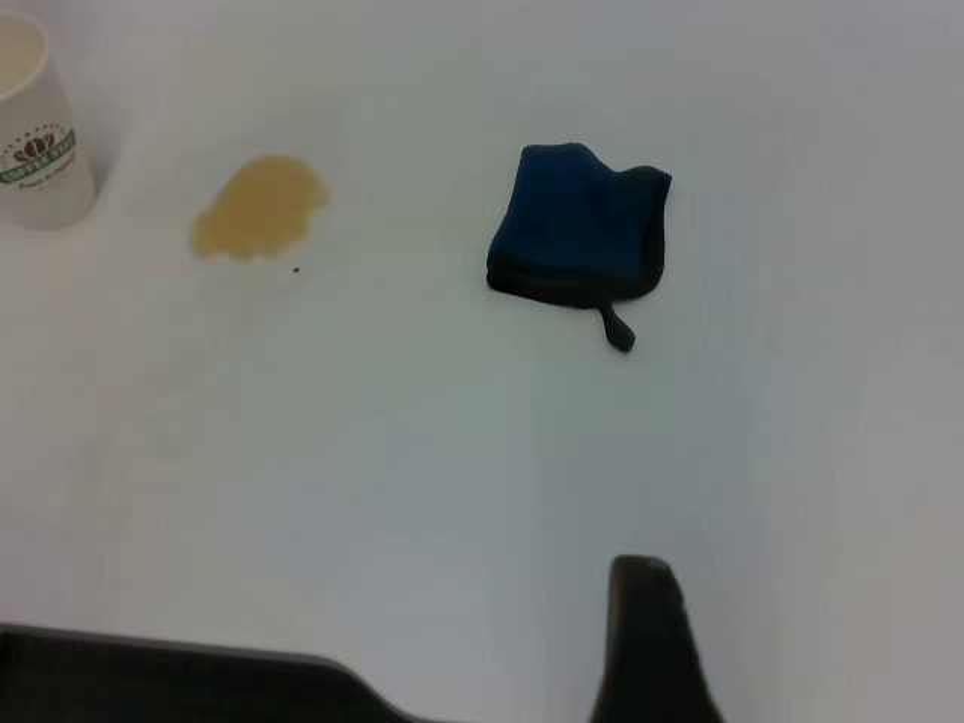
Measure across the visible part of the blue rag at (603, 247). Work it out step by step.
True size ≈ 10.6 cm
Edge pixels: (506, 214), (663, 268)
Size in the image = √((663 − 506)² + (268 − 214)²) = 166 px
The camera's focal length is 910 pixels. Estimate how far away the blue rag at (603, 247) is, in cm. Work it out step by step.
Depth = focal length × true size / size in the image = 910 × 10.6 / 166 = 58.1 cm
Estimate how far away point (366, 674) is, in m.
0.456
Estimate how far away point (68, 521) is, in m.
0.500
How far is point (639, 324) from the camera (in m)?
0.563
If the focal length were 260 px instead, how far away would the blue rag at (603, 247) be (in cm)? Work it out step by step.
Depth = focal length × true size / size in the image = 260 × 10.6 / 166 = 16.6 cm
